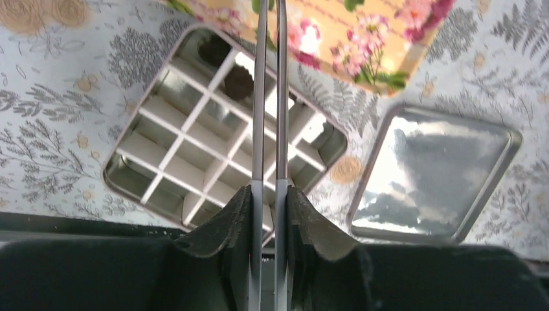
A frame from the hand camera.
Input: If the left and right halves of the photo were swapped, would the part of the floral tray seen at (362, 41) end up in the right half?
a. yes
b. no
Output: b
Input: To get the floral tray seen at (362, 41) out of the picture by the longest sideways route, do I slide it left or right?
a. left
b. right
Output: a
